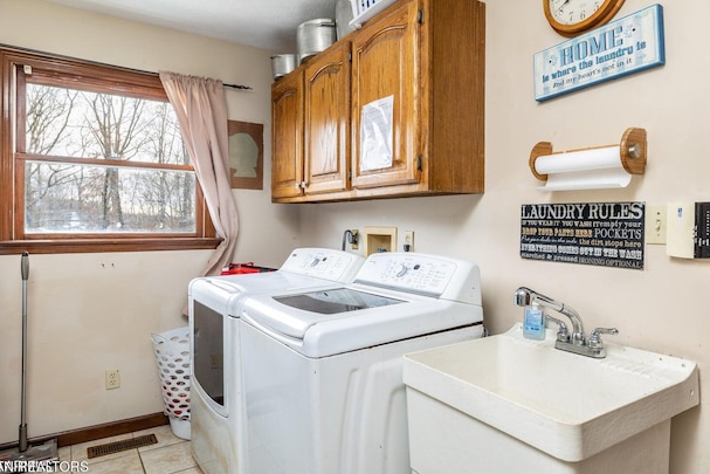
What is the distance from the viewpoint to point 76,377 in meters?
2.48

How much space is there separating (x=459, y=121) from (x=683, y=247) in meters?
0.87

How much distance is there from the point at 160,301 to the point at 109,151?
962mm

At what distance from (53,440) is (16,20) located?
230 cm

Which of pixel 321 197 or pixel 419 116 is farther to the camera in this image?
pixel 321 197

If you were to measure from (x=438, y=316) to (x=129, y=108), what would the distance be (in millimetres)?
2305

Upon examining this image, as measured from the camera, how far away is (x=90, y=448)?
7.96 ft

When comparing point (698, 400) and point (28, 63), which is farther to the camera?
point (28, 63)

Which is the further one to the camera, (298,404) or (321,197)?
(321,197)

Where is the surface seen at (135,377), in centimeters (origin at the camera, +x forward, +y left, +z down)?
(265, 136, 87)

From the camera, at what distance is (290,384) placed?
1.33 m

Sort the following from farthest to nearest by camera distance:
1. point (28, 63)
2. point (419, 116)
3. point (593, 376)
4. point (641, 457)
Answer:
point (28, 63)
point (419, 116)
point (593, 376)
point (641, 457)

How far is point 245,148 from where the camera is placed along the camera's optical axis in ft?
9.77

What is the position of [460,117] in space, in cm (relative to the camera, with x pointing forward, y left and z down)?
(170, -42, -48)

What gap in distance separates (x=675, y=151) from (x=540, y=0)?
0.74 metres

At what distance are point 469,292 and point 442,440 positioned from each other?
590 mm

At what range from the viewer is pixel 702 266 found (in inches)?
45.1

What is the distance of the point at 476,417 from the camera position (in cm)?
103

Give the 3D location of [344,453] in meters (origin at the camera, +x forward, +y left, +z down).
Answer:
(1.26, 0.03, 0.64)

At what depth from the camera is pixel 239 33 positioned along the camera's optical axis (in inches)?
108

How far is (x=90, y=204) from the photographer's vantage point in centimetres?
254

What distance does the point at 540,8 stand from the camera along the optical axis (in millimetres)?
1547

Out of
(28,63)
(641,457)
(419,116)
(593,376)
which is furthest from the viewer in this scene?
(28,63)
